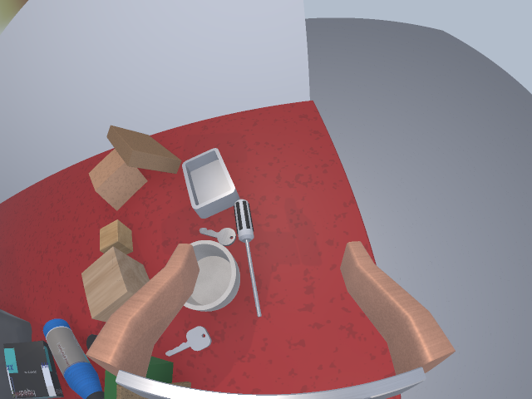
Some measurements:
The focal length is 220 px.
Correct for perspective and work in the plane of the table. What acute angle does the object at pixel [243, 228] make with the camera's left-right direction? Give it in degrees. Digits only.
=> 80
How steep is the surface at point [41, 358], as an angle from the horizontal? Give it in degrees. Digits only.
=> 37
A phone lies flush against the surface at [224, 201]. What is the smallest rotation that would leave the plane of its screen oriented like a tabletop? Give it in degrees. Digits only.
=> 89
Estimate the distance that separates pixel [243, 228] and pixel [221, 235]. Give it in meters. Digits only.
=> 0.033
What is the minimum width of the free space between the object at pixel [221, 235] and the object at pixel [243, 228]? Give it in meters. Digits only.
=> 0.005
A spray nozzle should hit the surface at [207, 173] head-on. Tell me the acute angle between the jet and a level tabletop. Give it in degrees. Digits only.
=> 90
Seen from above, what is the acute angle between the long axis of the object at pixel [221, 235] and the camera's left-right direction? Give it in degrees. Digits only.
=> 26
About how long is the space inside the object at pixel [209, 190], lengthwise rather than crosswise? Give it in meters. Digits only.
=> 0.080
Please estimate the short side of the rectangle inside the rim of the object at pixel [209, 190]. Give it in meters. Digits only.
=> 0.046
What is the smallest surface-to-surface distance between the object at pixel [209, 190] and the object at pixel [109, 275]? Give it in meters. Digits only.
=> 0.097
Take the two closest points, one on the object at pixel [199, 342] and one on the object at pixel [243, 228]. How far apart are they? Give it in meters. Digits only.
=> 0.055
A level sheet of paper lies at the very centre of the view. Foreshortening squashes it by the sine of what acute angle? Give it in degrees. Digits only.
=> 55
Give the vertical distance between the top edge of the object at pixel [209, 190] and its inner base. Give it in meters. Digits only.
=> 0.018
